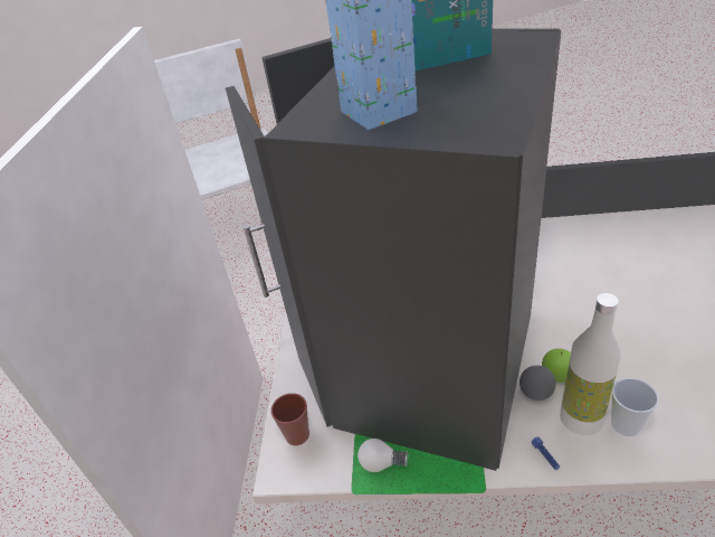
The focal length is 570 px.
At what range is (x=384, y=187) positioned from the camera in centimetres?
69.8

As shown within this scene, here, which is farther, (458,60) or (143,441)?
(143,441)

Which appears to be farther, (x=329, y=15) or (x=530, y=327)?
(x=530, y=327)

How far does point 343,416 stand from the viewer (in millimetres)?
1070

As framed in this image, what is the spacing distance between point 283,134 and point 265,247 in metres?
1.960

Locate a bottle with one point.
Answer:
(591,371)

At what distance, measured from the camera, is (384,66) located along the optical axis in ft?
2.181

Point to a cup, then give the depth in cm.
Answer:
[291, 412], 110.2 cm

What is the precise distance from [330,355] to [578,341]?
1.348 feet

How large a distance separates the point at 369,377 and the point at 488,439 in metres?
0.223

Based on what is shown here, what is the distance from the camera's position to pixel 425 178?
0.669 meters

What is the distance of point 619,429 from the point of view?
1.023m

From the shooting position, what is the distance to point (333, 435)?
109.8 centimetres

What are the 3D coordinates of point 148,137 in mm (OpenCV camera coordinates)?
(-461, -289, 1260)

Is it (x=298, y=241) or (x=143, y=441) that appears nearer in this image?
(x=298, y=241)

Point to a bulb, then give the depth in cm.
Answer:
(380,455), 99.6 cm

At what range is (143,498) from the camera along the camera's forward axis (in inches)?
44.30

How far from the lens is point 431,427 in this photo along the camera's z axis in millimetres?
990

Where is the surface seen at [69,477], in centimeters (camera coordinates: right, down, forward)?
(-91.7, 66.4, 182.5)

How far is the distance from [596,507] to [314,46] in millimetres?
1385
